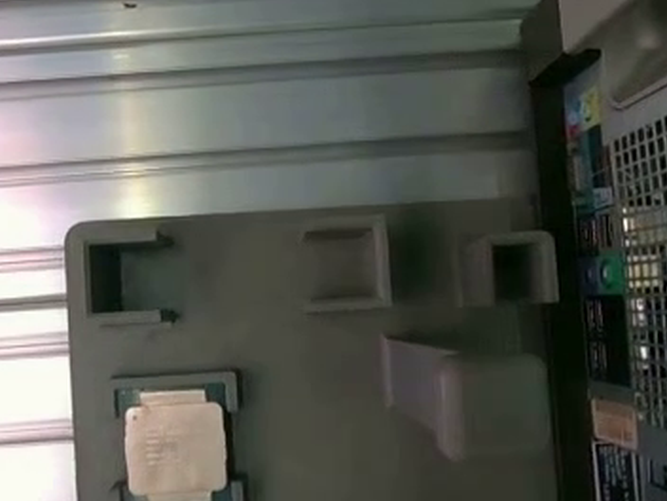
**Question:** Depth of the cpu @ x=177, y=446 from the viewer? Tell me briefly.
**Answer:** 31.7 cm, roughly.

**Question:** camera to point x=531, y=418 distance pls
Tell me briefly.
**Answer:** 20.5 cm, roughly.

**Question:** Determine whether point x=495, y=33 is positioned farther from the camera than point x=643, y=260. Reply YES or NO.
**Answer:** YES

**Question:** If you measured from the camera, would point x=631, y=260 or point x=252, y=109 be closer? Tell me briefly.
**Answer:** Point x=631, y=260 is in front.

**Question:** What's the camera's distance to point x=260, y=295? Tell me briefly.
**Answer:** Looks like 33.9 cm.

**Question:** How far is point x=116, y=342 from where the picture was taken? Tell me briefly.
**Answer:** It's 33.1 cm away.

